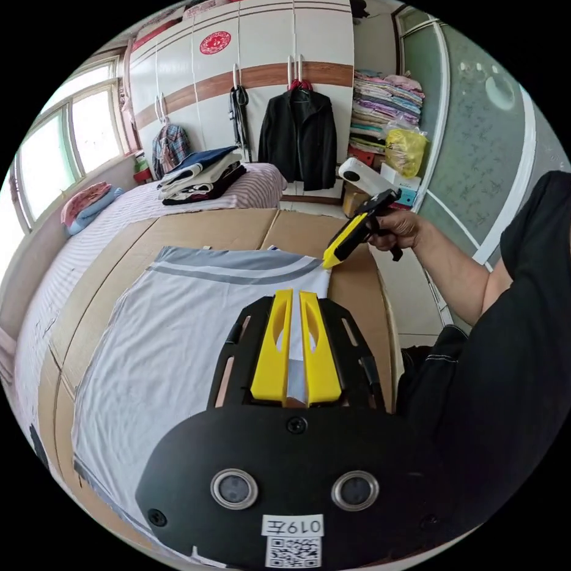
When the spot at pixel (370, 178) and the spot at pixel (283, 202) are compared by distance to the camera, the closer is the spot at pixel (370, 178).
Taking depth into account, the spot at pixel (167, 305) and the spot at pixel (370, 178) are 485 mm apart.
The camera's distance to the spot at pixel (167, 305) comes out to 316 mm.
